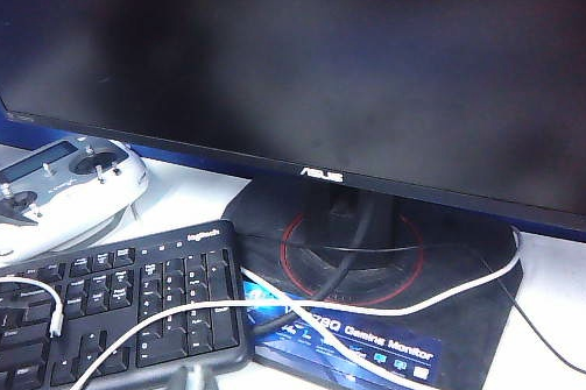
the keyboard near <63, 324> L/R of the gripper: left
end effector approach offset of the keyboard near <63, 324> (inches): 9
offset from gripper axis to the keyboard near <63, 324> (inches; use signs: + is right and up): -6, -10
